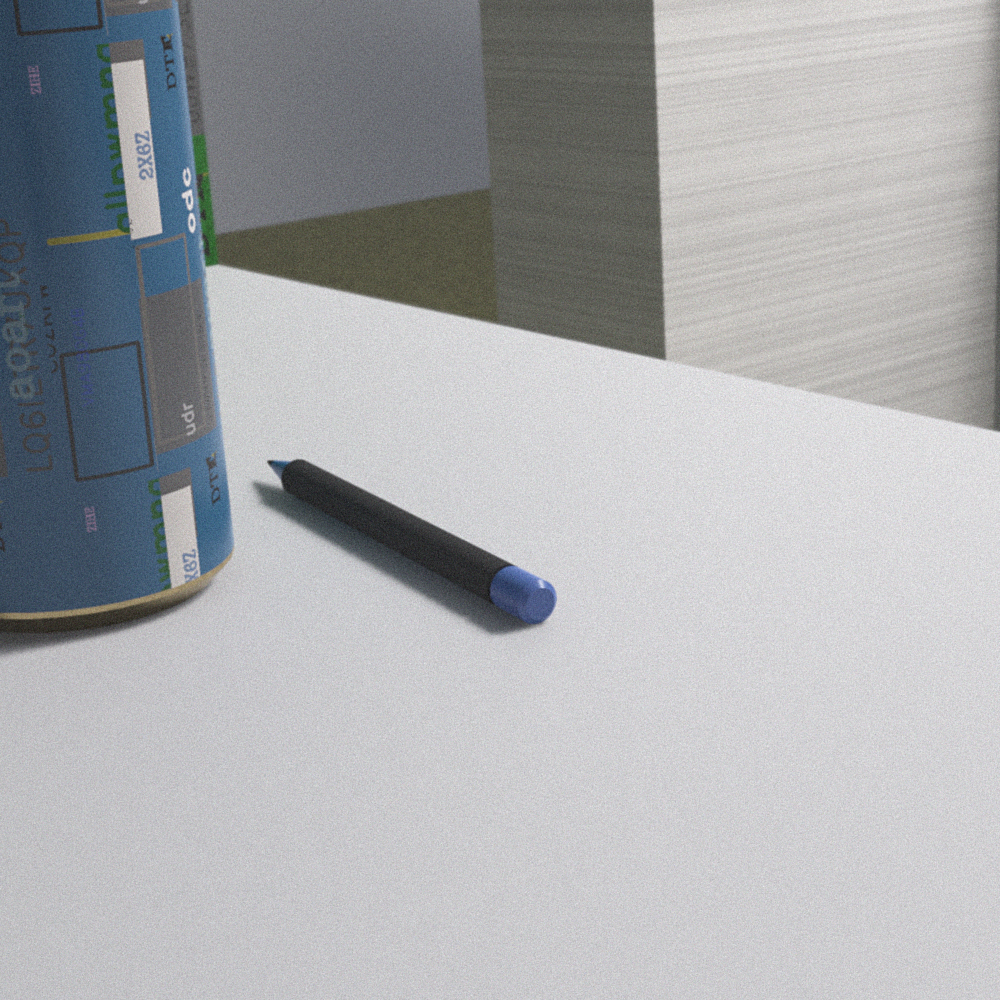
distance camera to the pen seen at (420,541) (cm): 32.7
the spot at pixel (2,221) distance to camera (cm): 28.8
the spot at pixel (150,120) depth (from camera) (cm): 29.7
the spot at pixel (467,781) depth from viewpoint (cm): 25.0
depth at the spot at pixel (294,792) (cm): 25.0
